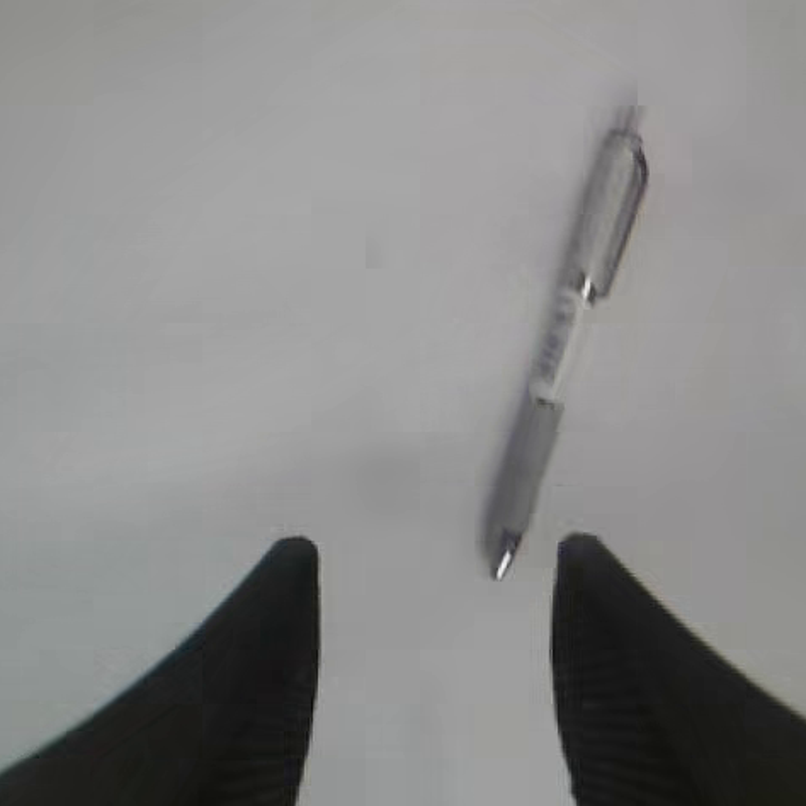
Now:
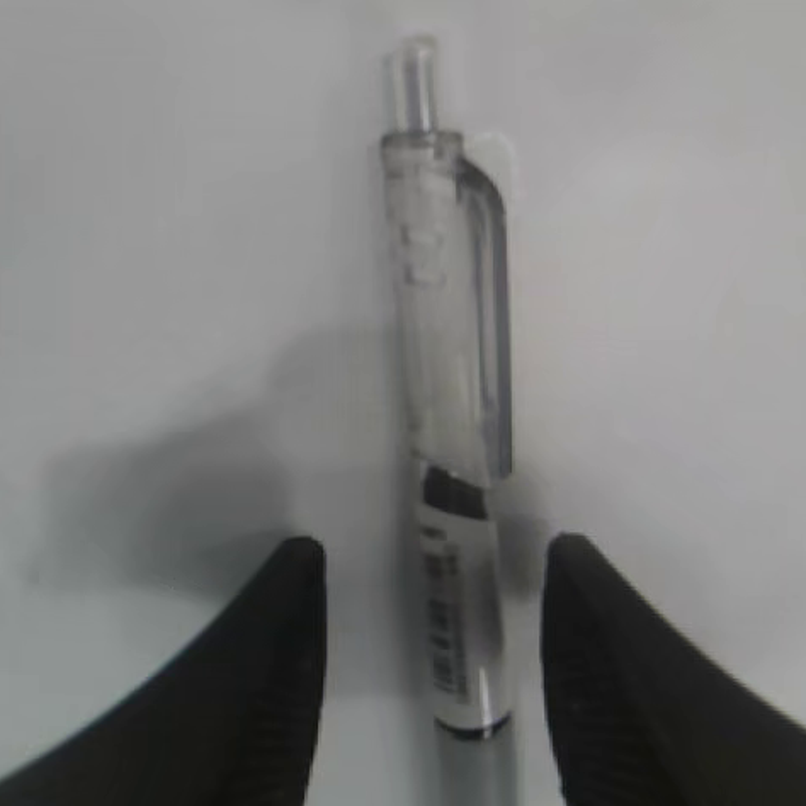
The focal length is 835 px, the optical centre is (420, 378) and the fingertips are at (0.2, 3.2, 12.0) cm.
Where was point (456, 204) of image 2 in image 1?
[630, 164]
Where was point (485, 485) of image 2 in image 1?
[598, 289]
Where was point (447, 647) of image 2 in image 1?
[551, 358]
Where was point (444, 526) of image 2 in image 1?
[574, 298]
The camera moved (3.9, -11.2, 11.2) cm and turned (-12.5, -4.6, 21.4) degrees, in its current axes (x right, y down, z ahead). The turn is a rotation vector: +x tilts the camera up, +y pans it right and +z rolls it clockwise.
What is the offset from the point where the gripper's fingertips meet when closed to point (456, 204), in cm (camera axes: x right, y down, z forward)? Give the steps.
In image 1: (630, 164)
Lens distortion: small
Corrected for the turn = (630, 164) rotated by (12.5, 4.6, -21.4) degrees = (585, -134)
Parallax in y = -134 - 204 = -338 px
Pixels from centre = -134 - 378 = -512 px
Depth = (focal length * move down - pixels from centre * move ahead) / parallax = (835 * (-11.2) - (-512) * 11.2) / (-338) = (-9352 - (-5734.4)) / (-338) = -3617.6 / (-338) = 10.7 cm
Right of the camera = (x - centre x) * depth / focal length = (456 - 420) * 10.7 / 835 = 0.5 cm
Down from the camera = (y - centre y) * depth / focal length = (204 - 378) * 10.7 / 835 = -2.2 cm
From the fingertips = (right, down, depth) - fingertips = (0.5, -2.2, 10.7) - (0.2, 3.2, 12.0) = (0.3, -5.4, -1.3) cm
Between the fingers? no
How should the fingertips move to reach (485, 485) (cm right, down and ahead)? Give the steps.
In image 1: (598, 289)
Lens distortion: small
Corrected for the turn = (598, 289) rotated by (12.5, 4.6, -21.4) degrees = (597, 20)
Parallax in y = 20 - 485 = -465 px
Pixels from centre = 20 - 378 = -358 px
Depth = (focal length * move down - pixels from centre * move ahead) / parallax = (835 * (-11.2) - (-358) * 11.2) / (-465) = (-9352 - (-4009.6)) / (-465) = -5342.4 / (-465) = 11.5 cm
Right of the camera = (x - centre x) * depth / focal length = (485 - 420) * 11.5 / 835 = 0.9 cm
Down from the camera = (y - centre y) * depth / focal length = (485 - 378) * 11.5 / 835 = 1.5 cm
From the fingertips = (right, down, depth) - fingertips = (0.9, 1.5, 11.5) - (0.2, 3.2, 12.0) = (0.7, -1.7, -0.5) cm
Between the fingers? maybe
